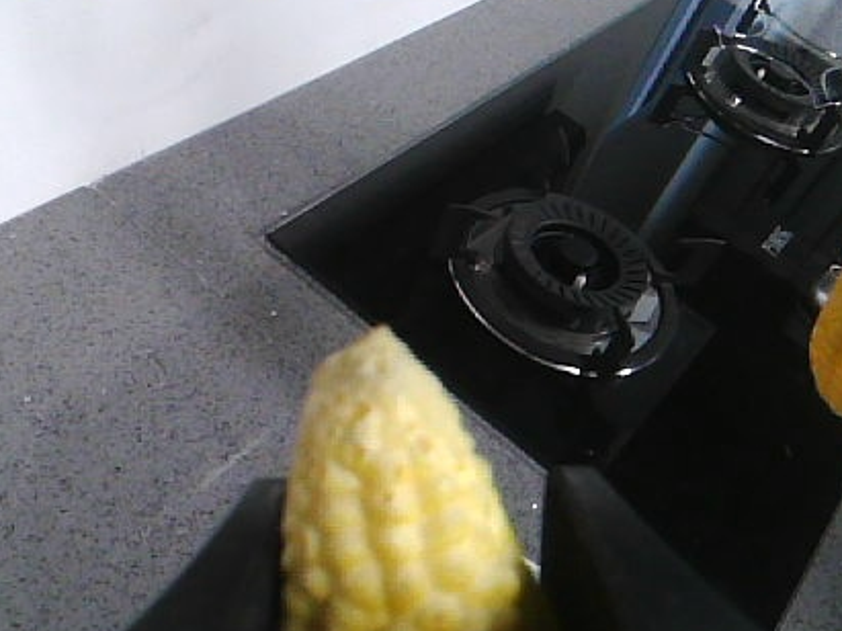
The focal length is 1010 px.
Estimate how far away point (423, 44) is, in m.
0.918
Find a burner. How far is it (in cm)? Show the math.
Pixel: (562, 283)
Edge pixels: (464, 226), (665, 341)
Span in pixels = sqrt((665 - 464)^2 + (341 - 226)^2) = 232 px
True span ≈ 16.4 cm
Depth = focal length * true span / span in pixels = 1010 * 16.4 / 232 = 71.4 cm
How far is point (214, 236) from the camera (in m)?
0.679
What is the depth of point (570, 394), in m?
0.672
